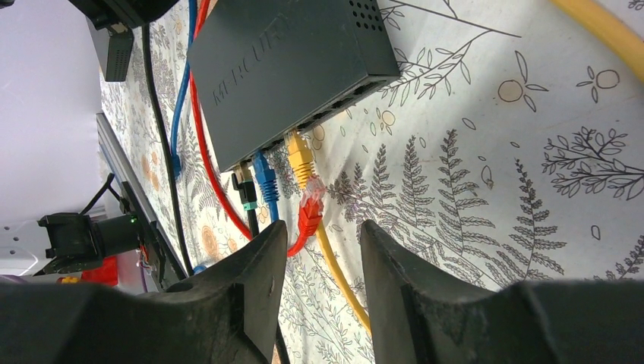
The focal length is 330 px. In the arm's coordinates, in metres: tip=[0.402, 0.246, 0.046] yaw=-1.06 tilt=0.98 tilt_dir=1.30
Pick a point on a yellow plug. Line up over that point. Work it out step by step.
Yellow plug: pixel (301, 158)
Where the gripper would land: (380, 205)
Gap right in the image ~ -0.045 m
Gap up in the image ~ 0.023 m
Image right, in the arm's axes = (cos(yaw), sin(yaw)) = (cos(-1.06), sin(-1.06)) = (0.489, -0.872)
Image up, in the arm's axes = (-sin(yaw), cos(yaw)) = (0.872, 0.489)
Move = gap right * image right + gap up * image up = -0.045 * (0.489, -0.872) + 0.023 * (0.872, 0.489) = (-0.002, 0.050) m
Goal = tip + move = (0.402, 0.246) + (-0.002, 0.050) = (0.400, 0.296) m
Distance to move = sqrt((-0.002)**2 + 0.050**2) = 0.050 m
Already lined up (within 0.02 m)? 0.050 >= 0.02, so no
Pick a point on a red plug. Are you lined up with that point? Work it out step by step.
Red plug: pixel (309, 212)
Where the gripper would land: (380, 205)
Gap right in the image ~ -0.040 m
Gap up in the image ~ -0.011 m
Image right, in the arm's axes = (cos(yaw), sin(yaw)) = (cos(-1.06), sin(-1.06)) = (0.489, -0.872)
Image up, in the arm's axes = (-sin(yaw), cos(yaw)) = (0.872, 0.489)
Move = gap right * image right + gap up * image up = -0.040 * (0.489, -0.872) + (-0.011) * (0.872, 0.489) = (-0.029, 0.030) m
Goal = tip + move = (0.402, 0.246) + (-0.029, 0.030) = (0.373, 0.276) m
Distance to move = sqrt((-0.029)**2 + 0.030**2) = 0.042 m
Lined up (within 0.02 m)? 0.042 >= 0.02, so no
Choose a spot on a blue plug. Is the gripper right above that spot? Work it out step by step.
Blue plug: pixel (264, 176)
Where the gripper would land: (380, 205)
Gap right in the image ~ -0.086 m
Gap up in the image ~ 0.004 m
Image right, in the arm's axes = (cos(yaw), sin(yaw)) = (cos(-1.06), sin(-1.06)) = (0.489, -0.872)
Image up, in the arm's axes = (-sin(yaw), cos(yaw)) = (0.872, 0.489)
Move = gap right * image right + gap up * image up = -0.086 * (0.489, -0.872) + 0.004 * (0.872, 0.489) = (-0.039, 0.077) m
Goal = tip + move = (0.402, 0.246) + (-0.039, 0.077) = (0.363, 0.323) m
Distance to move = sqrt((-0.039)**2 + 0.077**2) = 0.086 m
Lined up (within 0.02 m)? 0.086 >= 0.02, so no
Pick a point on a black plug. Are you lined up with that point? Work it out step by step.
Black plug: pixel (245, 188)
Where the gripper would land: (380, 205)
Gap right in the image ~ -0.113 m
Gap up in the image ~ -0.009 m (as if seen from straight overhead; perspective puts the point's pixel above the landing spot)
Image right, in the arm's axes = (cos(yaw), sin(yaw)) = (cos(-1.06), sin(-1.06)) = (0.489, -0.872)
Image up, in the arm's axes = (-sin(yaw), cos(yaw)) = (0.872, 0.489)
Move = gap right * image right + gap up * image up = -0.113 * (0.489, -0.872) + (-0.009) * (0.872, 0.489) = (-0.063, 0.094) m
Goal = tip + move = (0.402, 0.246) + (-0.063, 0.094) = (0.339, 0.340) m
Distance to move = sqrt((-0.063)**2 + 0.094**2) = 0.113 m
Lined up (within 0.02 m)? 0.113 >= 0.02, so no
